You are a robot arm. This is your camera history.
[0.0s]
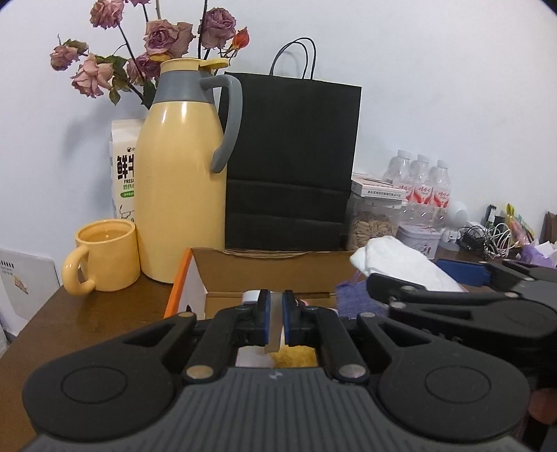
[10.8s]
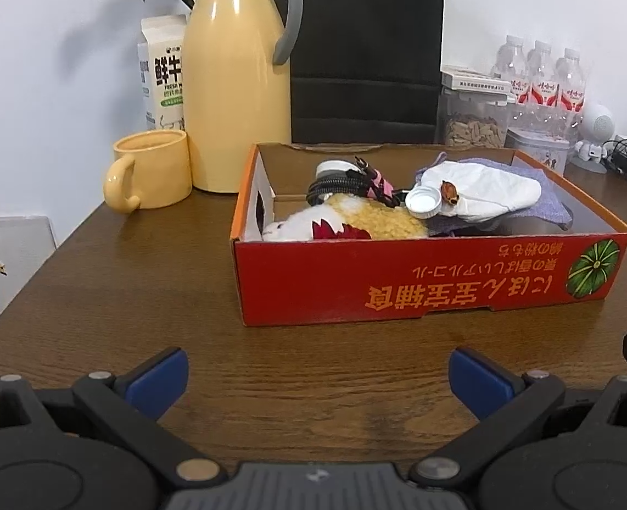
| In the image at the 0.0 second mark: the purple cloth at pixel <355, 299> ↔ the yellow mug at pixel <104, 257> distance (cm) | 31.2 |
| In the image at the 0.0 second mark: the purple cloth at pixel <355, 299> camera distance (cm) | 25.6 |
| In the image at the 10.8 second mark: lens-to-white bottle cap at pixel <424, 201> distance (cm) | 32.6 |
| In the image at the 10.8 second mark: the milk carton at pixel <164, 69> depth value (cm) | 50.3 |
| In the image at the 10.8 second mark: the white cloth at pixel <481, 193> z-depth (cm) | 32.1 |
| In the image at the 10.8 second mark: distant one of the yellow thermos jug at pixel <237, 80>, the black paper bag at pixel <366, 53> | black paper bag |
